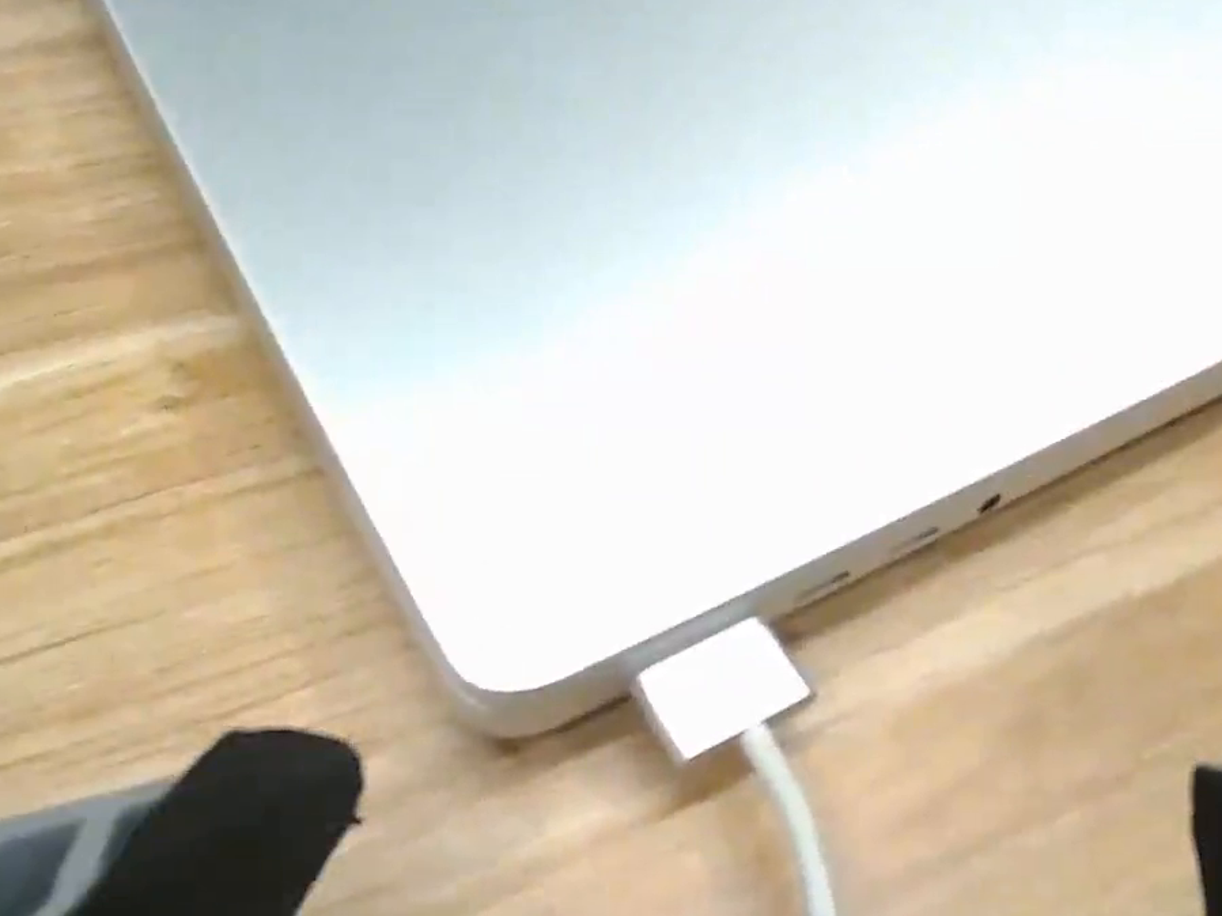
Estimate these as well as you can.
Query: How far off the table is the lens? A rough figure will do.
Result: About 15 cm.
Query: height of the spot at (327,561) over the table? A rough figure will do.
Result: About 0 cm.
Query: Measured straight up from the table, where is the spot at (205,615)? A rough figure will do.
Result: About 0 cm.
